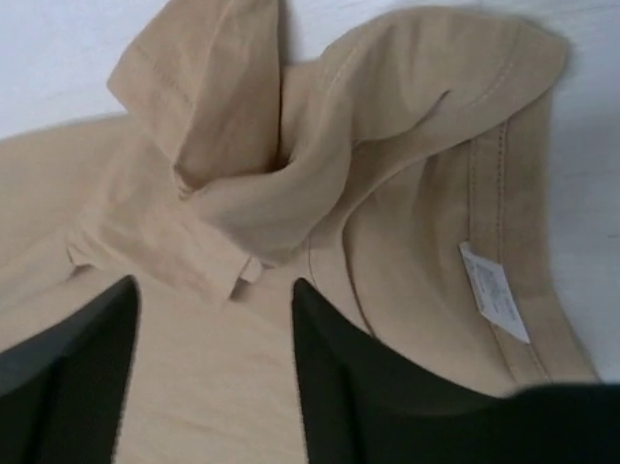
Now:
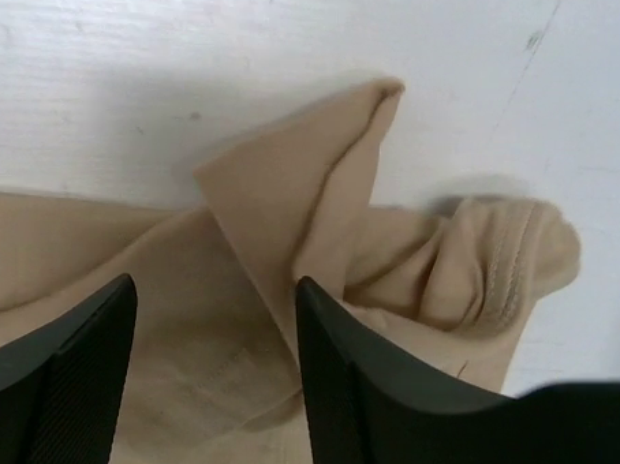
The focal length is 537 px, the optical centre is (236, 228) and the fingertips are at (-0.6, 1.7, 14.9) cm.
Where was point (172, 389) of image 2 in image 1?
[186, 243]
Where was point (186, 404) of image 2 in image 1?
[200, 255]
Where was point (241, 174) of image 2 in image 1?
[141, 73]
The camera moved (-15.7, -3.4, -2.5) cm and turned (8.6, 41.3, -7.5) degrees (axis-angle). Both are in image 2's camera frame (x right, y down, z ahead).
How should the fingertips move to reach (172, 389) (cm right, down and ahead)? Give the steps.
Same point in image 1: (186, 243)
Lens distortion: small
With the camera's turn undone = (186, 243) rotated by (-8.6, -41.3, 7.5) degrees = (-349, 310)
Disparity in x = -349 - 172 = -521 px
Pixels from centre = -349 - 236 = -585 px
Depth = (focal length · move right - pixels from centre · move ahead) / disparity = (537 · (-15.7) - (-585) · (-2.5)) / (-521) = (-8430.9 - 1462.5) / (-521) = -9893.4 / (-521) = 19.0 cm
Right of the camera = (x - centre x) · depth / focal length = (172 - 236) · 19.0 / 537 = -2.3 cm
Down from the camera = (y - centre y) · depth / focal length = (389 - 228) · 19.0 / 537 = 5.7 cm
From the fingertips = (right, down, depth) - fingertips = (-2.3, 5.7, 19.0) - (-0.6, 1.7, 14.9) = (-1.7, 4.0, 4.1) cm
Would closing now pinch that exact spot? no
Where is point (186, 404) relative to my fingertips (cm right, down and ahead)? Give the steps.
Same point in image 1: (200, 255)
Lens distortion: small
With the camera's turn undone = (200, 255) rotated by (-8.6, -41.3, 7.5) degrees = (-324, 329)
Disparity in x = -324 - 186 = -510 px
Pixels from centre = -324 - 236 = -560 px
Depth = (focal length · move right - pixels from centre · move ahead) / disparity = (537 · (-15.7) - (-560) · (-2.5)) / (-510) = (-8430.9 - 1400) / (-510) = -9830.9 / (-510) = 19.3 cm
Right of the camera = (x - centre x) · depth / focal length = (186 - 236) · 19.3 / 537 = -1.8 cm
Down from the camera = (y - centre y) · depth / focal length = (404 - 228) · 19.3 / 537 = 6.3 cm
From the fingertips = (right, down, depth) - fingertips = (-1.8, 6.3, 19.3) - (-0.6, 1.7, 14.9) = (-1.2, 4.6, 4.4) cm
Would closing now pinch that exact spot? no
